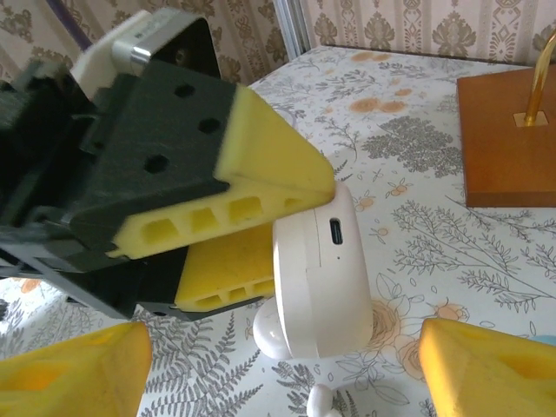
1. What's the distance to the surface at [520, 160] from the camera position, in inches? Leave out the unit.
11.5
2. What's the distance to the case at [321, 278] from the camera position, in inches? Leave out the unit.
3.7
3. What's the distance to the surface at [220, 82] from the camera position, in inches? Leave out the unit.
3.9
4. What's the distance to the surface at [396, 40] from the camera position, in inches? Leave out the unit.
22.7
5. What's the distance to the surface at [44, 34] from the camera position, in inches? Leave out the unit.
20.5
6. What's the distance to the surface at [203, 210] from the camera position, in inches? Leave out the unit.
3.6
